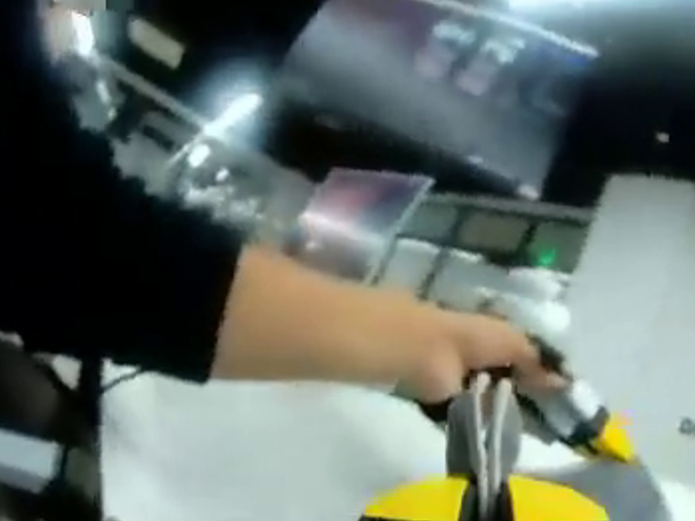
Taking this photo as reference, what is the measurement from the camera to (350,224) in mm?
780

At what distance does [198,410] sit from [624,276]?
284.5 cm

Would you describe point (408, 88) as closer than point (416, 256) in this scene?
Yes

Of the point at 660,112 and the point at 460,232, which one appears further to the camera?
the point at 460,232

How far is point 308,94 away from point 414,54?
0.733 feet

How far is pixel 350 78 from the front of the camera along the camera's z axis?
798 mm

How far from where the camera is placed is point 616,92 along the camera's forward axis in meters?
2.285

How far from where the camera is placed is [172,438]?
0.276 m

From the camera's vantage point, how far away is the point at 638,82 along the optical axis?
207.6 centimetres

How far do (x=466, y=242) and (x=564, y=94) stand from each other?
4.020 meters

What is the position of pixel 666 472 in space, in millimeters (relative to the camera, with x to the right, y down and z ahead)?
(1842, 1312, 1793)

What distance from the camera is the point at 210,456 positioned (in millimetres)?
277

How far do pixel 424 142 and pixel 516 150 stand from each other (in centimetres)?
16.4

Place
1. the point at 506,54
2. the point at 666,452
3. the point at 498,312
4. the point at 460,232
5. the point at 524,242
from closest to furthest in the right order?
the point at 498,312, the point at 506,54, the point at 666,452, the point at 524,242, the point at 460,232

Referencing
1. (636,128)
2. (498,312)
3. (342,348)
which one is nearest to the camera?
(342,348)

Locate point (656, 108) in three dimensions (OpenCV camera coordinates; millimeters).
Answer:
(1958, -1078, 2144)

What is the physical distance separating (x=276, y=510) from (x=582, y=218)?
4021 mm

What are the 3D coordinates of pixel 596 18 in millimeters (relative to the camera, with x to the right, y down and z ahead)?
(1284, -1426, 1823)

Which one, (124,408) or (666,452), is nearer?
(124,408)

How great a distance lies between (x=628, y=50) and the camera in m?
1.901

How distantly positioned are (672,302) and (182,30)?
16.883 feet

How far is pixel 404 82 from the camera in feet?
2.503

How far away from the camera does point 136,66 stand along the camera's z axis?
4.414 meters
